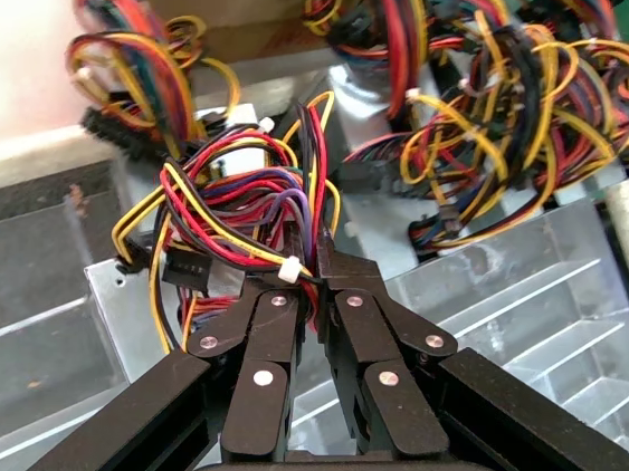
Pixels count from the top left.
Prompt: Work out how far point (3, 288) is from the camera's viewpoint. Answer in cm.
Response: 35

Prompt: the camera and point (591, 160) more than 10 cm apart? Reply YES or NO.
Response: YES.

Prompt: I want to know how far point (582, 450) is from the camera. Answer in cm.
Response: 8

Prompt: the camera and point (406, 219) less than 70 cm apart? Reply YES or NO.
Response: YES.

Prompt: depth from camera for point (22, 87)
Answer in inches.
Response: 17

